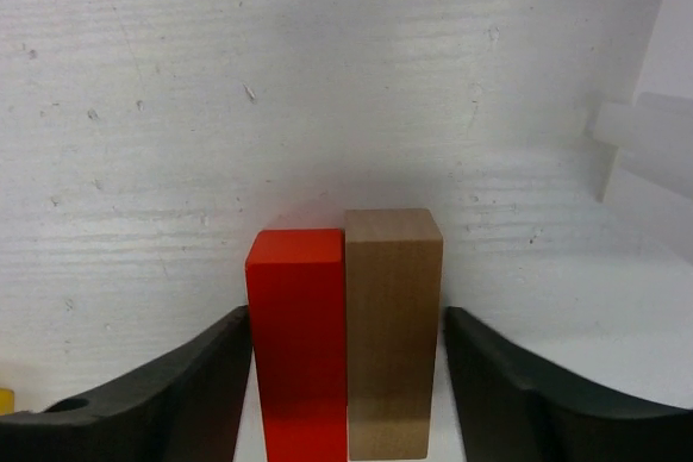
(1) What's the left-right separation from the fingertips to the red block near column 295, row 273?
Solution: 1.4 centimetres to the left
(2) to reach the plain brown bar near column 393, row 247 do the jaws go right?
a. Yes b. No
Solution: a
